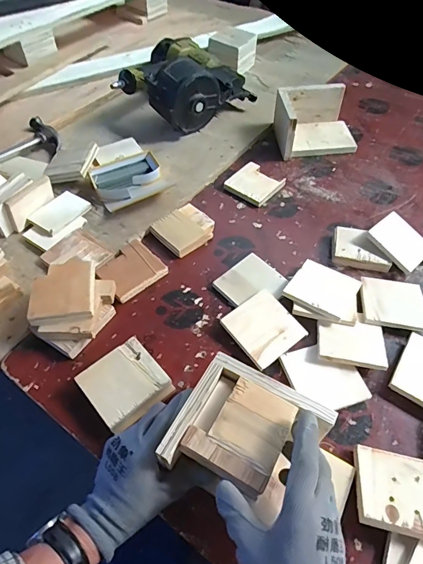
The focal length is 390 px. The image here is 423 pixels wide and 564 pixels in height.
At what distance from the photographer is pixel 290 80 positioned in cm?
96.5

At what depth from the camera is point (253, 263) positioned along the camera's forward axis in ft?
2.03

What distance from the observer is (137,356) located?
1.656 feet

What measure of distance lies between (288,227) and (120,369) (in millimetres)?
374

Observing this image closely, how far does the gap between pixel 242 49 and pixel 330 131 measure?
0.31 m

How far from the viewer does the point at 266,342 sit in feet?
1.76

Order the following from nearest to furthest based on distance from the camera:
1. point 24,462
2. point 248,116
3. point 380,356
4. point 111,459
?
point 111,459
point 380,356
point 248,116
point 24,462

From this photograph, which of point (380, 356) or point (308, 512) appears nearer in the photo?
point (308, 512)

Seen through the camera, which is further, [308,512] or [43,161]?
[43,161]

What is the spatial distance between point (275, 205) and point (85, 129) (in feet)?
1.43

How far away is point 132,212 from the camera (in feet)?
2.27

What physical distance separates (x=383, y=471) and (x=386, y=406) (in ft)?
0.29

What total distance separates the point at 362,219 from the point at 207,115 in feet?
1.27

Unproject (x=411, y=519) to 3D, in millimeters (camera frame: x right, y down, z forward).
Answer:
(203, 241, 396)

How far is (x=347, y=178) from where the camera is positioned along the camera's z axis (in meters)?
0.76

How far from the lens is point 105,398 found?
1.557ft

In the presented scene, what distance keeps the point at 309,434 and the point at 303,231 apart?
15.80 inches

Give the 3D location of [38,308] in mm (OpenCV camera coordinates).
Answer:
(-227, 34, 510)

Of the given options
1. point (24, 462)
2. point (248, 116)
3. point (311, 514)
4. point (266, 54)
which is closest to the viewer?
point (311, 514)

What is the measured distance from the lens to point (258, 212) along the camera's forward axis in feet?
2.31

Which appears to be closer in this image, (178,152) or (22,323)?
(22,323)

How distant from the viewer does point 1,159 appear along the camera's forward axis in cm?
71.7

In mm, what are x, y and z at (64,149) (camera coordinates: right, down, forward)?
(-291, -261, 770)
